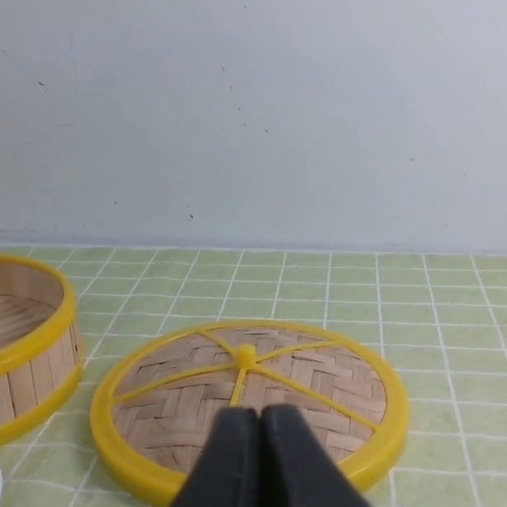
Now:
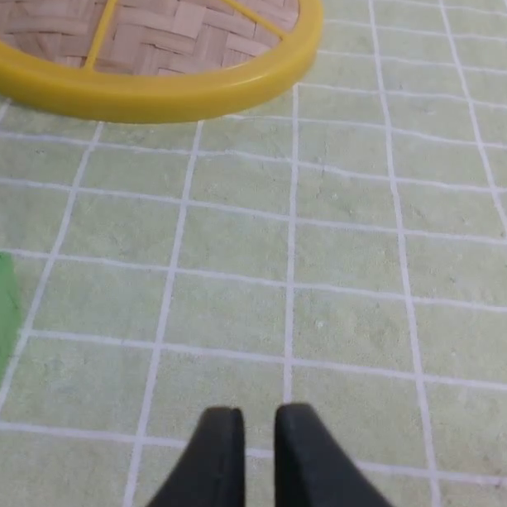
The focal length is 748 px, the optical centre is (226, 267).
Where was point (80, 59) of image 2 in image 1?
hidden
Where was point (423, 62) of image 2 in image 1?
[504, 437]
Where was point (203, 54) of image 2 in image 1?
hidden
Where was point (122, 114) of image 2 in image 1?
out of view
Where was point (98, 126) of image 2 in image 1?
out of view
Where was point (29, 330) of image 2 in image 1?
out of view
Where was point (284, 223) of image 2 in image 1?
out of view
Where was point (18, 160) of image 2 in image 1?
out of view
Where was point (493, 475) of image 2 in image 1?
out of view
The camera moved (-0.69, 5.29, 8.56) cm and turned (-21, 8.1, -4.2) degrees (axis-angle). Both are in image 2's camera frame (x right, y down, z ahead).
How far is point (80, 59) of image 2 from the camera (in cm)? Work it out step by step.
Match in image 1: hidden, so can't triangulate
Estimated depth ~ 37.5 cm
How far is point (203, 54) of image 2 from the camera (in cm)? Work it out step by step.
Match in image 1: hidden, so can't triangulate
Estimated depth ~ 38.6 cm
